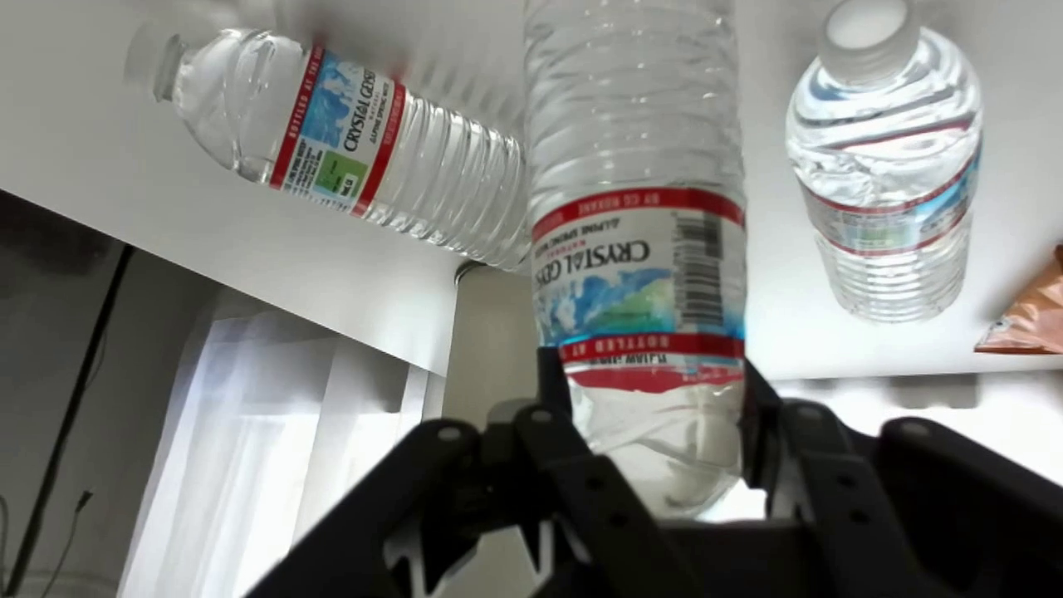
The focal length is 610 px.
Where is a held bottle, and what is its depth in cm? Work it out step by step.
Position in the image: (639, 257)
Opposite edges: (530, 261), (745, 253)
Size in the image = √((745 − 530)² + (261 − 253)²) = 215 px
Physical size ≈ 5.9 cm
Depth = focal length × physical size ÷ size in the image = 610 × 5.9 ÷ 215 = 16.7 cm
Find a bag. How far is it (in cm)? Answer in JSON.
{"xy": [1032, 311], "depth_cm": 37.2}
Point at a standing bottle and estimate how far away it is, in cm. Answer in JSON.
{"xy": [884, 178], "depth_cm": 20.9}
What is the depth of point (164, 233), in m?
0.49
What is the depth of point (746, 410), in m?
0.14
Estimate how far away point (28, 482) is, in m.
1.26
